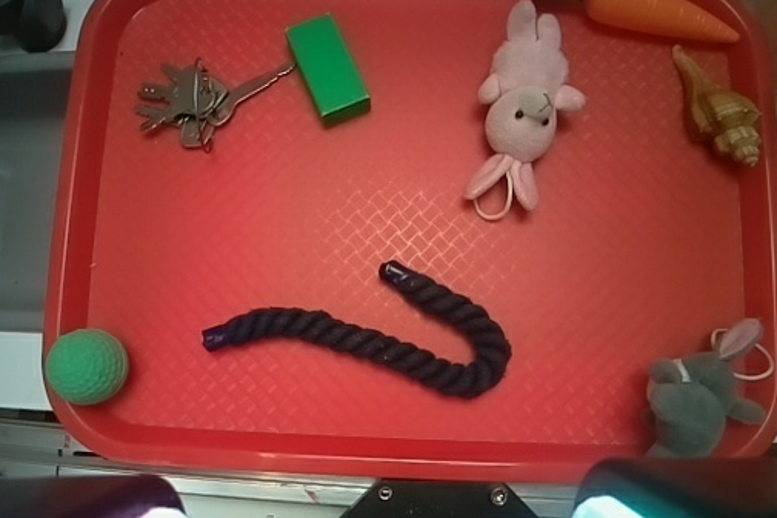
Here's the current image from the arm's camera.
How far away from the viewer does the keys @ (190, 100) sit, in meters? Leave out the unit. 0.294
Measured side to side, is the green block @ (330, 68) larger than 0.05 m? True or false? false
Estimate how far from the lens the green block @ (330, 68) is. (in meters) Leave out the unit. 0.283
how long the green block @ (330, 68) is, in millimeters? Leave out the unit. 63
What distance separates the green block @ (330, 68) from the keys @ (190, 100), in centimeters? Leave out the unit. 8.5
